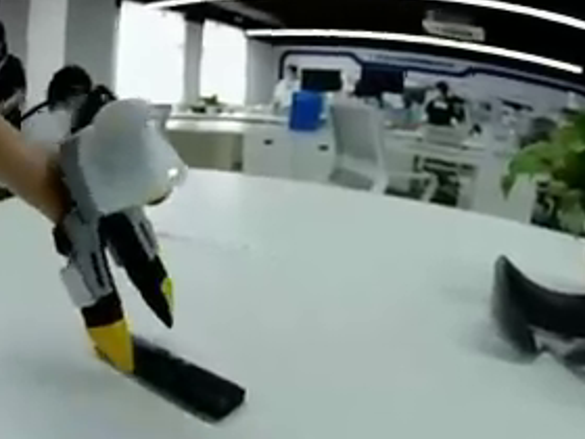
Of the pair the spot at pixel x=358, y=61 and the spot at pixel x=212, y=128, the one farther out is the spot at pixel x=358, y=61.
The estimated distance from the spot at pixel x=285, y=185 to the spot at pixel x=389, y=38 is 4.7 metres.
Along the camera's viewing axis, the spot at pixel x=285, y=185 is 1.2 metres out.
The depth of the spot at pixel x=395, y=101 is 5.2 metres.
